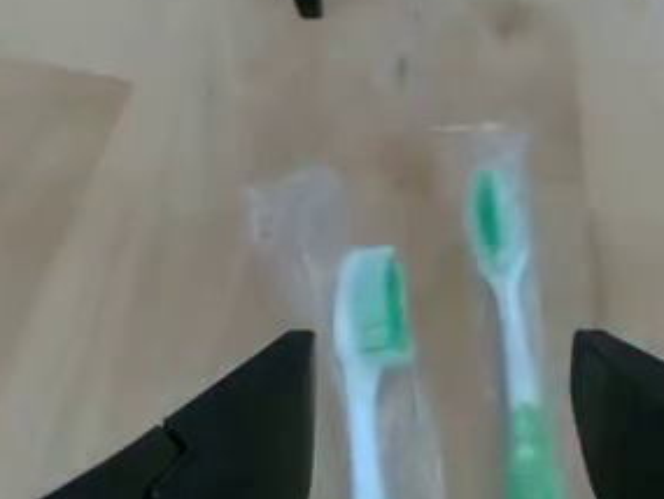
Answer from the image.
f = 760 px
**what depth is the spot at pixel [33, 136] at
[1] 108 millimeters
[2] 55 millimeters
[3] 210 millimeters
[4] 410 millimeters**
[3]

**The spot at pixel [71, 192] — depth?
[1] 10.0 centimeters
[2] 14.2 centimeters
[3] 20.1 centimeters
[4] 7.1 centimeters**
[3]

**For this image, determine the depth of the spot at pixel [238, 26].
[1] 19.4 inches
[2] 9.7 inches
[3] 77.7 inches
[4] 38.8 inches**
[2]

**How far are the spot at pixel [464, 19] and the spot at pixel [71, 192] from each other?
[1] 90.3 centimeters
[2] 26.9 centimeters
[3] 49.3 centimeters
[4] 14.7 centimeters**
[4]

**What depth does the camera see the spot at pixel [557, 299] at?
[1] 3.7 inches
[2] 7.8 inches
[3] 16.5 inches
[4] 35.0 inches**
[2]

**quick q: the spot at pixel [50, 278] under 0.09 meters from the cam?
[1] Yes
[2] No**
[2]

